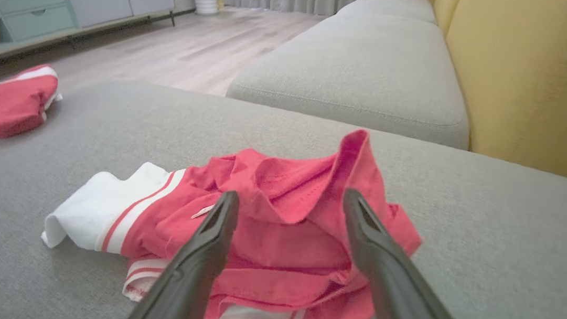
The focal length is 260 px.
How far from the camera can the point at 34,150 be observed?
32.4cm

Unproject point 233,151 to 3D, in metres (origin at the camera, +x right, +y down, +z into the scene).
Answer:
(-0.060, -0.010, 0.314)

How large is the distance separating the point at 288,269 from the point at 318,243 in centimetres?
2.5

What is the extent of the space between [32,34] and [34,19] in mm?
93

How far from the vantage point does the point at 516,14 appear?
50.5cm

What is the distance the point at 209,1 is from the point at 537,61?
3567 mm

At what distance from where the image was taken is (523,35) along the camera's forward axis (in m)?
0.46

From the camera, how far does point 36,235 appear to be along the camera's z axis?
22.2cm

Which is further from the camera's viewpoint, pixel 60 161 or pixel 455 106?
pixel 455 106

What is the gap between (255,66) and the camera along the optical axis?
0.67 m

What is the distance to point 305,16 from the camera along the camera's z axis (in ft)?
11.02

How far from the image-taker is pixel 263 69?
656 mm

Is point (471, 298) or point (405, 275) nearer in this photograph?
point (405, 275)

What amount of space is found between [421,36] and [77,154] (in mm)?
1082

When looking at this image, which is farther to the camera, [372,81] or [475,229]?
[372,81]

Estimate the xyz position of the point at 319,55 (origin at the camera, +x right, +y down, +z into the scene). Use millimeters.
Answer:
(96, -275, 700)

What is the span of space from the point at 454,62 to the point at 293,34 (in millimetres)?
1943

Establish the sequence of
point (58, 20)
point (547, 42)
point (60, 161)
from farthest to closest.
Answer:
1. point (58, 20)
2. point (547, 42)
3. point (60, 161)

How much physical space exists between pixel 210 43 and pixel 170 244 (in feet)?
7.70

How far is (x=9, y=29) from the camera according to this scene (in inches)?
60.94

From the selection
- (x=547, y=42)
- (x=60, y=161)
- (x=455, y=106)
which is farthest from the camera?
(x=455, y=106)

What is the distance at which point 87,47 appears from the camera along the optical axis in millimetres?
2100

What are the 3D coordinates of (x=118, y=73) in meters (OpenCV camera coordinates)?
(-1.022, -0.532, 1.630)
